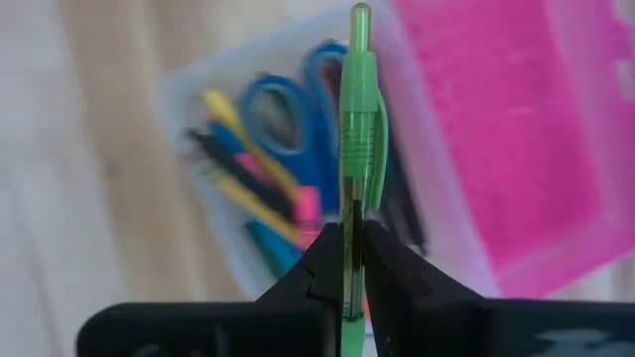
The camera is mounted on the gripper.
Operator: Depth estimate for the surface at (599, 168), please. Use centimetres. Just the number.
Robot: 23.4
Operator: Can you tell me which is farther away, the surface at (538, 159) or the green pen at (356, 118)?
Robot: surface at (538, 159)
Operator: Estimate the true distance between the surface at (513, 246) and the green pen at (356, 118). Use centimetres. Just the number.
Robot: 20.6
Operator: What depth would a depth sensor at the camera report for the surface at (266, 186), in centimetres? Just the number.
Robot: 18.1
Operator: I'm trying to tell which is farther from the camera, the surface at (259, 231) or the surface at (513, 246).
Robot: surface at (513, 246)
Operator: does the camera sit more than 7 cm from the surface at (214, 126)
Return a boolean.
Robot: True
